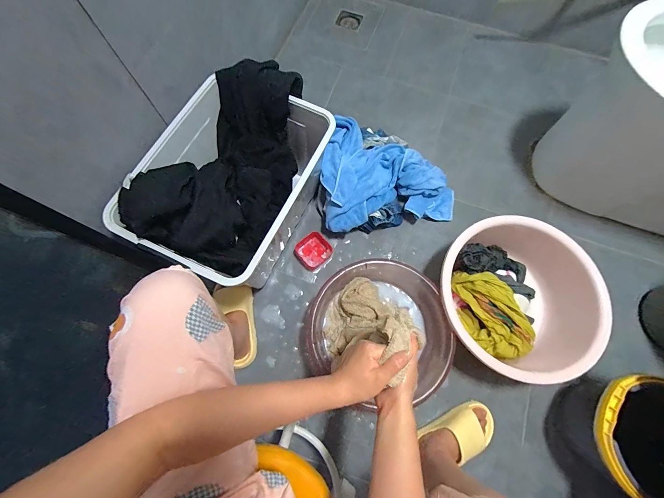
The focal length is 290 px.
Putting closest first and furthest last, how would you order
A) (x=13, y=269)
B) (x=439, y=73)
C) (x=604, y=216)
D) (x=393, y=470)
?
1. (x=393, y=470)
2. (x=13, y=269)
3. (x=604, y=216)
4. (x=439, y=73)

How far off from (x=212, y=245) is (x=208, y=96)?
350mm

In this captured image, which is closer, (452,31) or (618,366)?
(618,366)

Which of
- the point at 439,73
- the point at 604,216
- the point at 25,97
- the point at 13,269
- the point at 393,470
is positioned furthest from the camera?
the point at 439,73

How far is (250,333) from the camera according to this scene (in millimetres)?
747

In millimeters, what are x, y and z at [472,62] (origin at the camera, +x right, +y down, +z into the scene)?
(490, -649, 1009)

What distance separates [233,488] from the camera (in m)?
0.402

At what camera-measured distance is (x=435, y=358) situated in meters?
0.694

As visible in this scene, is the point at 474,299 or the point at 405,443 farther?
the point at 474,299

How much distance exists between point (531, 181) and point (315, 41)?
891 mm

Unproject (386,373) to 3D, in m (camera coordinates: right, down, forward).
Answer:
(0.073, 0.165, 0.384)

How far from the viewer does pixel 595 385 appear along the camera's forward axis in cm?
72.0

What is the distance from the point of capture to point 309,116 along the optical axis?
66.9 centimetres

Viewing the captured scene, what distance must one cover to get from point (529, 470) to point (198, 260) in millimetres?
909

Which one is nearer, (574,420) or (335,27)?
(574,420)

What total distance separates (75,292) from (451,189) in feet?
3.337

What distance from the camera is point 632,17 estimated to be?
0.594m

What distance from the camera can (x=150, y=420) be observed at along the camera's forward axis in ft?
0.954

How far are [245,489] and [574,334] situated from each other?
880 millimetres

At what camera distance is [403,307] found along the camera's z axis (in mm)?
786

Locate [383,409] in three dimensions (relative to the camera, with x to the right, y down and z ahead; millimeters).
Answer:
(73, 226, 408)

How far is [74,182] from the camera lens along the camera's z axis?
51.7cm

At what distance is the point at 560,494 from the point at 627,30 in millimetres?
1029
